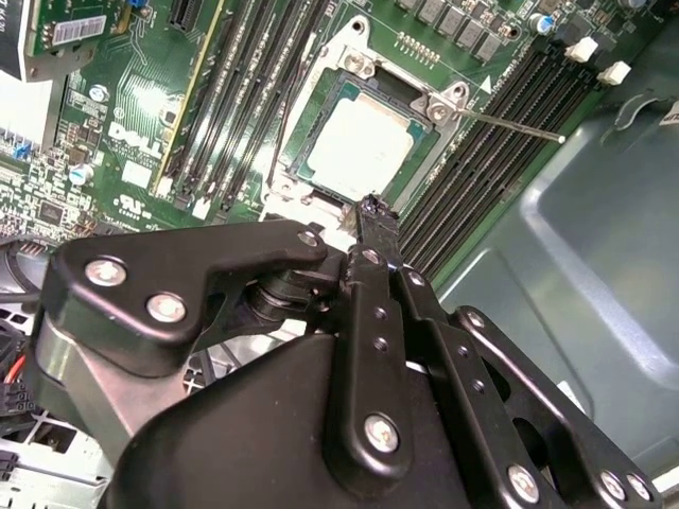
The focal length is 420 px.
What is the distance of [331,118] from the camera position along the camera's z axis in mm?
197

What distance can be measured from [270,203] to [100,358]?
15.8 cm

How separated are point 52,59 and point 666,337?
0.223 m

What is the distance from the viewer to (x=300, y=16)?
179 mm

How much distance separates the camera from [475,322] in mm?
119

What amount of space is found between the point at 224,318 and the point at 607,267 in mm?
151

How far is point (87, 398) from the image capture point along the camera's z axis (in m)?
0.066

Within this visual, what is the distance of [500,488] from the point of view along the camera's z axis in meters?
0.064

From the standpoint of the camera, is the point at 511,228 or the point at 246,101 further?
the point at 511,228

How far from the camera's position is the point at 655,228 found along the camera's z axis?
0.512 ft

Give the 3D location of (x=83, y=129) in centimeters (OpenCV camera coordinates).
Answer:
(-12.5, -6.0, 20.4)

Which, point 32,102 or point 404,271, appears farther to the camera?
point 32,102

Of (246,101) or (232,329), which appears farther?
(246,101)

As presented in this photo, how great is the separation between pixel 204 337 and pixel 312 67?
0.467 ft

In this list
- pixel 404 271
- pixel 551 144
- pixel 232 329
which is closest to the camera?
pixel 232 329

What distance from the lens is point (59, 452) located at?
22.6 centimetres

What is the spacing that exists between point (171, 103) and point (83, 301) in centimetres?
16.2

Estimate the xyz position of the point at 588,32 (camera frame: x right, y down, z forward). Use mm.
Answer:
(106, -94, 176)

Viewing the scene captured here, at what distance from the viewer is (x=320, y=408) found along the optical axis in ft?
0.232

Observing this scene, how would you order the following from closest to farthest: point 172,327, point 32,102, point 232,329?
point 172,327, point 232,329, point 32,102

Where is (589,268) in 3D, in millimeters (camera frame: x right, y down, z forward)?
(105, 7, 174)

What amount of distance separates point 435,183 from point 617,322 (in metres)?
0.107

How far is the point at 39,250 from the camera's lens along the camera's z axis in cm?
24.2
